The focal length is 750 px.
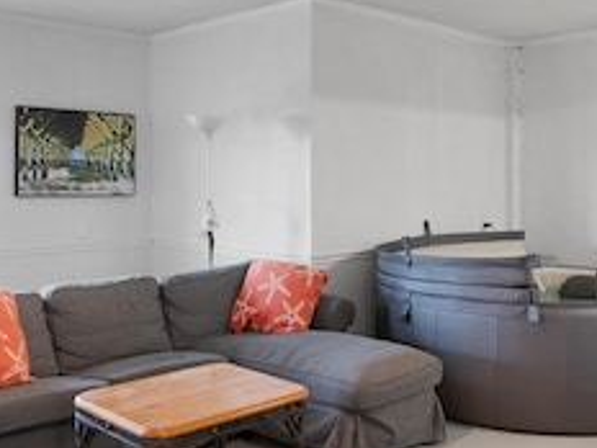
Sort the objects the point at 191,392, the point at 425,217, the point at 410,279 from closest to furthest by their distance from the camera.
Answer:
the point at 191,392 → the point at 410,279 → the point at 425,217

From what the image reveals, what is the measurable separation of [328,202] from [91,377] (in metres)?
2.03

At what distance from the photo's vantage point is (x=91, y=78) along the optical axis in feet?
19.3

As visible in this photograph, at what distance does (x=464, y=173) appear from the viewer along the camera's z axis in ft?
19.7

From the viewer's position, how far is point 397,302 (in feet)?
15.4

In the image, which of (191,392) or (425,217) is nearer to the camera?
(191,392)

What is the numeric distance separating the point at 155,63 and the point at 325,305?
9.32 ft

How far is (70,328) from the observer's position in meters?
3.85

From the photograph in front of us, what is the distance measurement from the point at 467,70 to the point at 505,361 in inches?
110

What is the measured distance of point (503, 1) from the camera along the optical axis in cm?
493

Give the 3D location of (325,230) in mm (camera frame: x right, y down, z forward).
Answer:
(185, 38, 4988)

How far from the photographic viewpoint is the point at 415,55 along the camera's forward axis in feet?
18.3

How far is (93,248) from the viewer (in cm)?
596

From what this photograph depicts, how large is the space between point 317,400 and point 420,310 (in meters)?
1.18

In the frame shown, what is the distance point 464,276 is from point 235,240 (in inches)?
73.6

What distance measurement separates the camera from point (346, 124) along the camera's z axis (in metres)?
5.10

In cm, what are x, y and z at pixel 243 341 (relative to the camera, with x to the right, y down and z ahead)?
(-30, 64, 413)

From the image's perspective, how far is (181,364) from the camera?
3.78 m

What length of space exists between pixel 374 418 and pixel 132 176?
11.2 feet

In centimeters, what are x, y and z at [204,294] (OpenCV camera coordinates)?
(-55, 41, 442)

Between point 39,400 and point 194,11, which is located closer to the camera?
point 39,400

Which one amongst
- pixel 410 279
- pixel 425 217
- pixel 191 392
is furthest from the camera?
pixel 425 217
